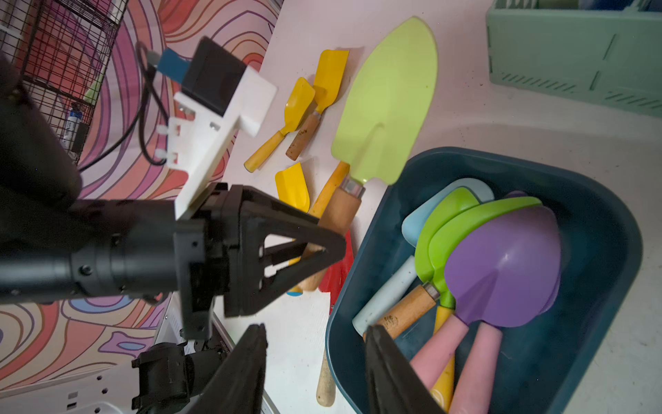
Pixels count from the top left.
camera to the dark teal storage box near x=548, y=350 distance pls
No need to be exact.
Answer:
18 centimetres.
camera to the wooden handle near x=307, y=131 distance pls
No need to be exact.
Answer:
41 centimetres.
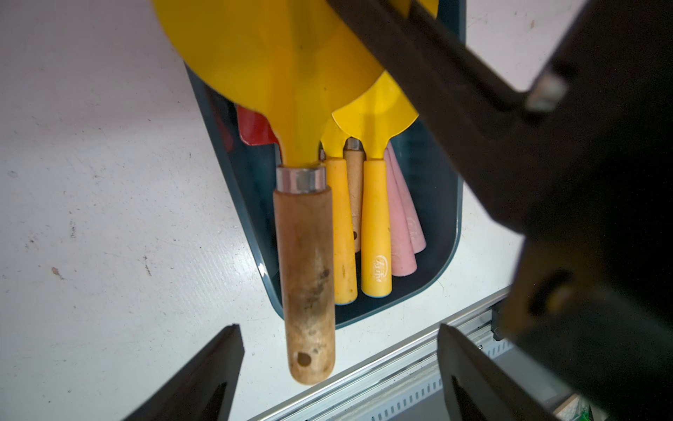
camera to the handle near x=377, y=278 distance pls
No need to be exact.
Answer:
18 centimetres.
